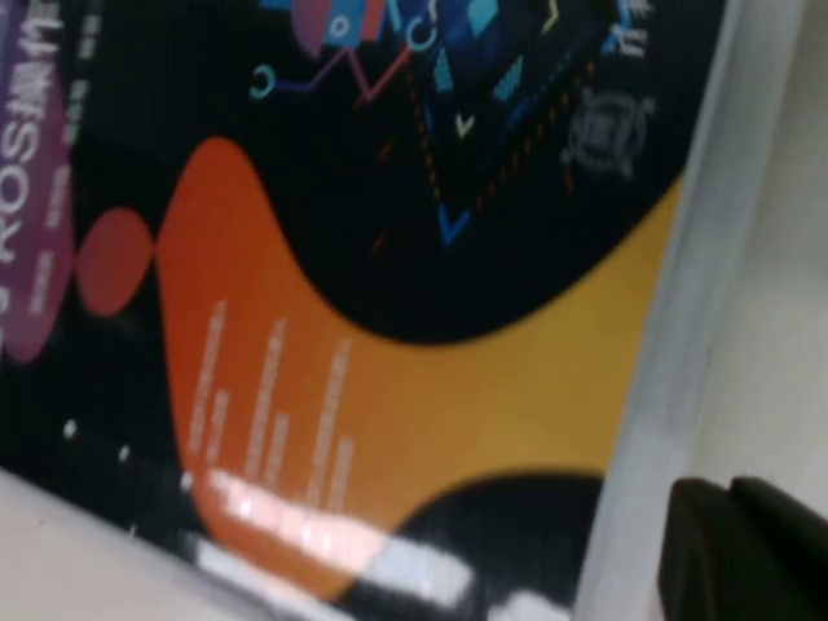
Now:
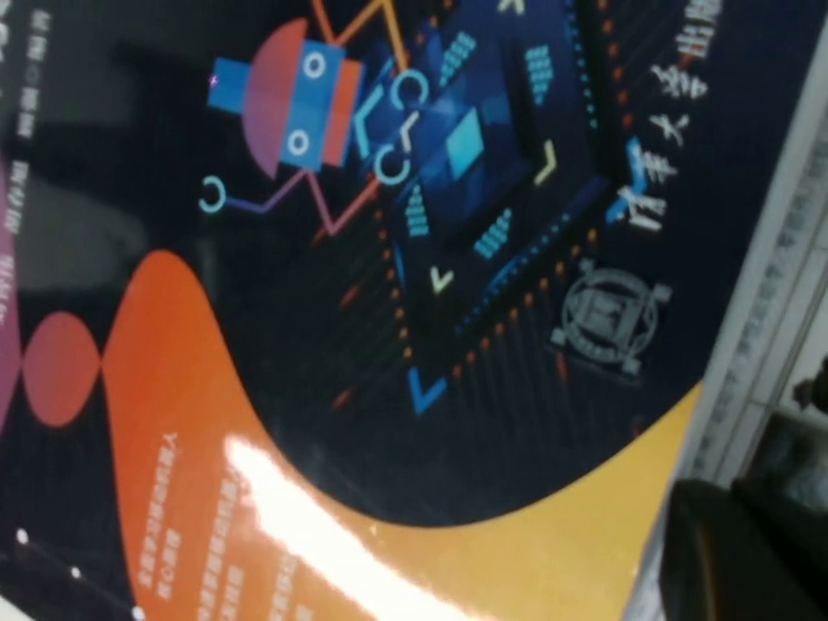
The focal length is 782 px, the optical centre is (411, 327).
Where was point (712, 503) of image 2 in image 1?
on the gripper
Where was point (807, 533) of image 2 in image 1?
on the gripper
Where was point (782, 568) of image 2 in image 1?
on the gripper
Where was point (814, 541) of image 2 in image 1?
on the gripper
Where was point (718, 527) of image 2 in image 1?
on the gripper
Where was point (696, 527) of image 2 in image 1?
on the gripper
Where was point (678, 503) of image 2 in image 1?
on the gripper
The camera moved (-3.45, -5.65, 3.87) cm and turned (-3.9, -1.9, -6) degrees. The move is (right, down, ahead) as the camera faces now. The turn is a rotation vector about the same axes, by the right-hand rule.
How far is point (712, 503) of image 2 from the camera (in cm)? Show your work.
In image 1: it moves with the camera, so can't triangulate
Depth by eye ≈ 10.4 cm
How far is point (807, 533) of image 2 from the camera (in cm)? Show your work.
In image 1: it moves with the camera, so can't triangulate
Depth by eye ≈ 9.7 cm
